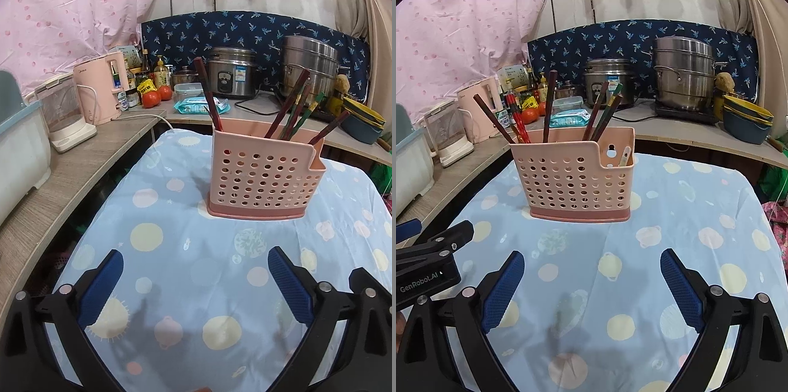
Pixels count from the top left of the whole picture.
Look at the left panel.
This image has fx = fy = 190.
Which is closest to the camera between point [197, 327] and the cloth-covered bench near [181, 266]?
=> The nearer one is point [197, 327].
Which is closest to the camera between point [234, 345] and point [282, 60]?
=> The nearer one is point [234, 345].
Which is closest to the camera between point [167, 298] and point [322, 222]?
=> The nearer one is point [167, 298].
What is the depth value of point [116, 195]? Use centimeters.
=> Estimated at 35 cm.
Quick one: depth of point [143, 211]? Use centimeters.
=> The depth is 31 cm.
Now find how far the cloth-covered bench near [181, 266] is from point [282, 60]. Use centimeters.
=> Looks like 87 cm.
